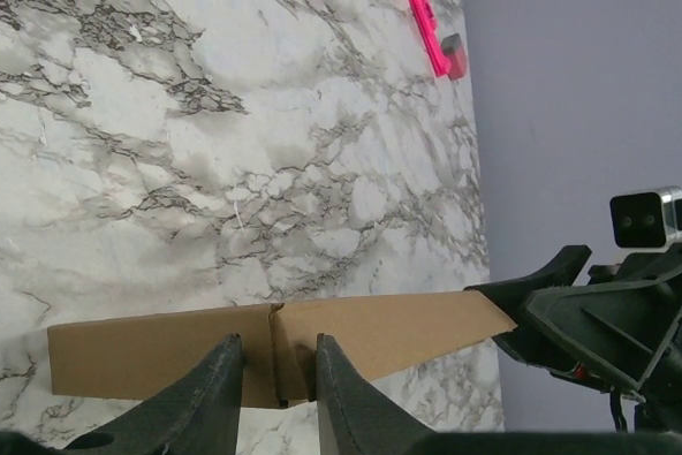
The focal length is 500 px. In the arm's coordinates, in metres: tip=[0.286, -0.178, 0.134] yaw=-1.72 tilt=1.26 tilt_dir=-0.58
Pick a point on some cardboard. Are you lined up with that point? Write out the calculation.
Cardboard: pixel (121, 357)
Spot straight below the gripper: (276, 345)
Error right in the image ≈ -0.006 m
Error up in the image ≈ -0.003 m
Image right, in the arm's axes = (cos(yaw), sin(yaw)) = (cos(-1.72), sin(-1.72)) = (-0.149, -0.989)
Image up, in the arm's axes = (-sin(yaw), cos(yaw)) = (0.989, -0.149)
Move = error right × image right + error up × image up = -0.006 × (-0.149, -0.989) + (-0.003) × (0.989, -0.149) = (-0.002, 0.006) m
Goal = tip + move = (0.286, -0.178) + (-0.002, 0.006) = (0.284, -0.172) m
Distance to move = √((-0.002)² + 0.006²) = 0.006 m
Lined up (within 0.02 m)? 0.006 < 0.02, so yes
